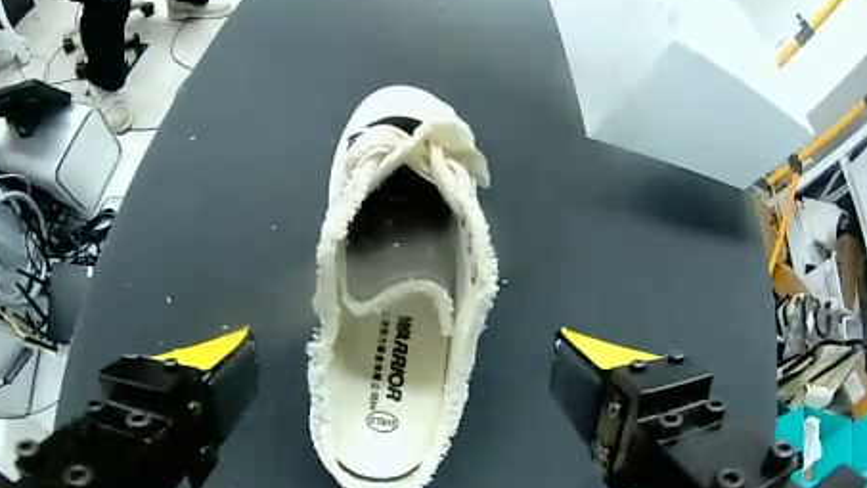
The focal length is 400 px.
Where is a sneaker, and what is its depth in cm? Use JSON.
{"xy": [121, 110], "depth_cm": 105.2}
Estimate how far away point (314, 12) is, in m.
0.368
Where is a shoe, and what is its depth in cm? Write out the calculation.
Location: (404, 291)
Opposite edges: (315, 287), (491, 302)
Size in the image = √((491 - 315)² + (302 - 287)²) = 177 px
Physical size ≈ 7.3 cm
Depth = focal length · physical size / size in the image = 400 · 7.3 / 177 = 16.5 cm
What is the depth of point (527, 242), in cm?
29.8
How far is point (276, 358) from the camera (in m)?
0.220
